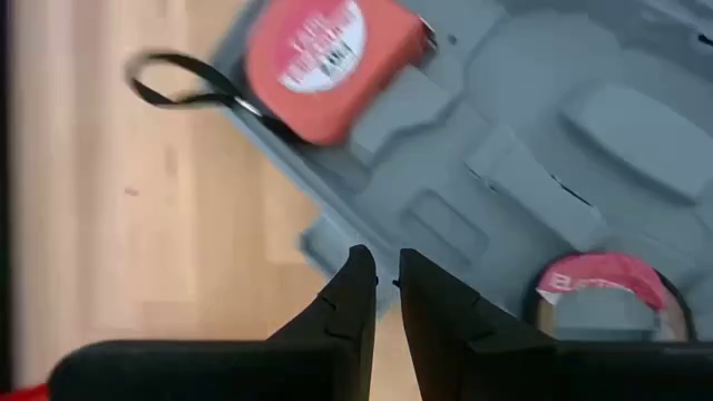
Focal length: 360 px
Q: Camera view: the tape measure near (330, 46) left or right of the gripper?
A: Easy: left.
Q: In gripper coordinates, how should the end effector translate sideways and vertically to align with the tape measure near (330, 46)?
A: Move 0.8 inches left and 2.6 inches up.
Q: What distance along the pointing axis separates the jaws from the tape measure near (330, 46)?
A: Roughly 1.9 inches.
